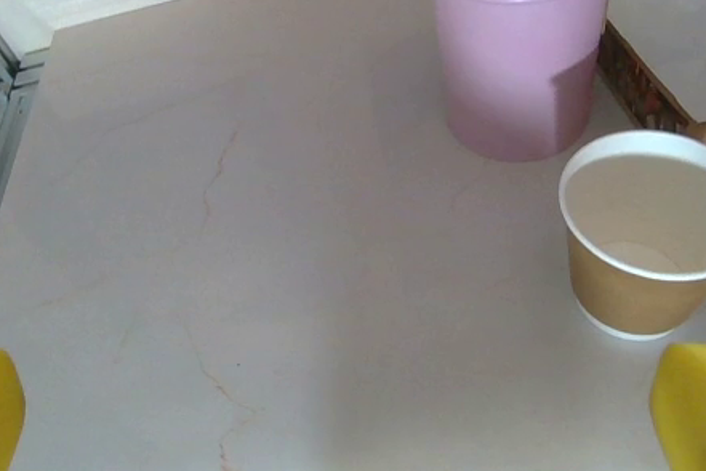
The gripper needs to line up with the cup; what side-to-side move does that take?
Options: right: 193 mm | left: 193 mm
right: 193 mm
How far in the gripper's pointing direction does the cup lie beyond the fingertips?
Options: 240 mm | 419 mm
240 mm
